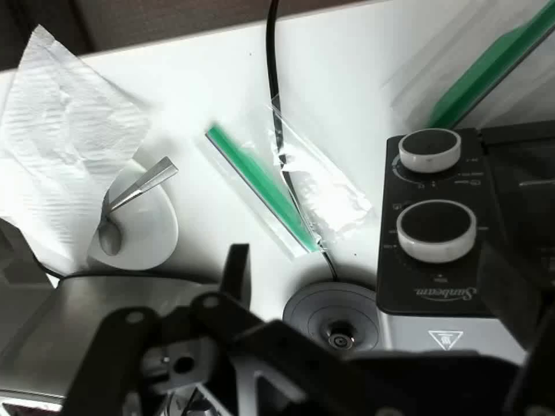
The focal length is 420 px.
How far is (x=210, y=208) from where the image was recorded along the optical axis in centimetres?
46.2

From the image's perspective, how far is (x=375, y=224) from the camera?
424 mm

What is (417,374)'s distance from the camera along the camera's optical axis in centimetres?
8.9

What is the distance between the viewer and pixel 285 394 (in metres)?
0.083

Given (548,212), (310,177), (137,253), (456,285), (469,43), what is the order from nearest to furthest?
(456,285) → (548,212) → (469,43) → (310,177) → (137,253)

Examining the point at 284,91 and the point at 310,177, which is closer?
the point at 284,91

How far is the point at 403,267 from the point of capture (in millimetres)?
233

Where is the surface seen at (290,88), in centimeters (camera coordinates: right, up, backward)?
(1.2, 10.7, -37.7)

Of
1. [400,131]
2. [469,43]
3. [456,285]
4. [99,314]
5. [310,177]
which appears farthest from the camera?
[99,314]

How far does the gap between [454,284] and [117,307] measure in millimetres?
387

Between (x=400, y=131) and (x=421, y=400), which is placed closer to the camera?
(x=421, y=400)

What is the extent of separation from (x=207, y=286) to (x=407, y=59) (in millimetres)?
321

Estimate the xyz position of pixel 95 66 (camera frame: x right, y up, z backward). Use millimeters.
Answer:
(-177, 138, -418)

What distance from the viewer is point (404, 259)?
23.7 cm

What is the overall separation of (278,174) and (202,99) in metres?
0.101

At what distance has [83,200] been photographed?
0.477 metres

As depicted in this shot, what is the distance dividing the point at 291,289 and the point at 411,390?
0.411 m

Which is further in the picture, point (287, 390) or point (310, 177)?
point (310, 177)

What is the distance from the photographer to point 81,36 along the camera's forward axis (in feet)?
3.841

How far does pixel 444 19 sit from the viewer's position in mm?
322

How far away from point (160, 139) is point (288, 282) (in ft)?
0.692

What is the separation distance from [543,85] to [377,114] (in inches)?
5.02

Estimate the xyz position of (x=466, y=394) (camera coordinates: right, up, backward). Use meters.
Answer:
(0.038, -0.037, -0.083)
